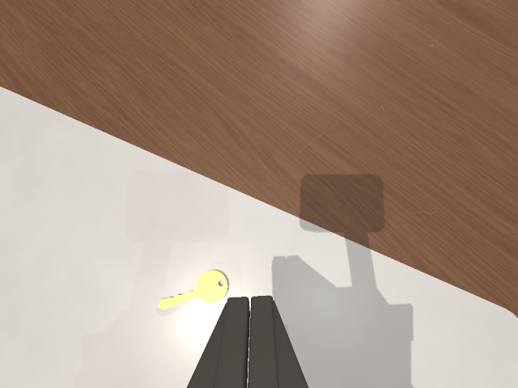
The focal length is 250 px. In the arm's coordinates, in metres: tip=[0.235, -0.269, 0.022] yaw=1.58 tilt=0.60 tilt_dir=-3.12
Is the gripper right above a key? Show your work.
Key: pixel (202, 290)
Where the gripper would land if lowered straight down: (258, 286)
Gap right in the picture ≈ -0.039 m
Gap up in the picture ≈ -0.001 m
Picture right, in the arm's axes = (cos(yaw), sin(yaw)) = (cos(1.58), sin(1.58)) = (-0.009, 1.000)
Picture up, in the arm's axes = (-sin(yaw), cos(yaw)) = (-1.000, -0.009)
Move = gap right × picture right + gap up × picture up = -0.039 × (-0.009, 1.000) + (-0.001) × (-1.000, -0.009) = (0.001, -0.039) m
Target = tip + move = (0.235, -0.269) + (0.001, -0.039) = (0.236, -0.308) m
Distance to move = √(0.001² + (-0.039)²) = 0.039 m
Lined up (within 0.02 m)? 0.039 ≥ 0.02, so no
